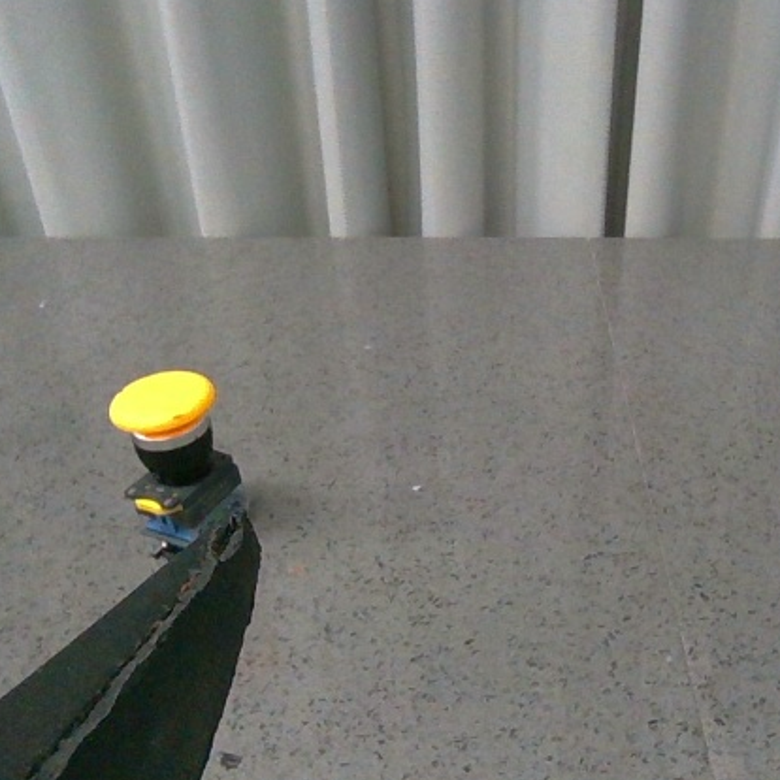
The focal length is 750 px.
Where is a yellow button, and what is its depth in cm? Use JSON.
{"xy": [161, 404], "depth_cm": 28.8}
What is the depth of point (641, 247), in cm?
62.6
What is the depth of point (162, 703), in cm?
7.5
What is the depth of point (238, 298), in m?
0.549
